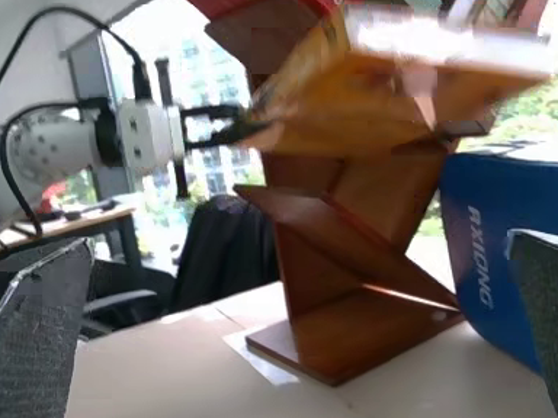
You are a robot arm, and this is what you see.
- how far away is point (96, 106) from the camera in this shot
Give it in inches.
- 16.8 in
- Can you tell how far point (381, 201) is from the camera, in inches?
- 19.8 in
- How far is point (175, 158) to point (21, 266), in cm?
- 32.8 cm
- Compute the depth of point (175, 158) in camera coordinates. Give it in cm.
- 40.0 cm
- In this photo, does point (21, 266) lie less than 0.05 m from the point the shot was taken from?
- No
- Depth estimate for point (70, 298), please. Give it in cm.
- 9.1 cm
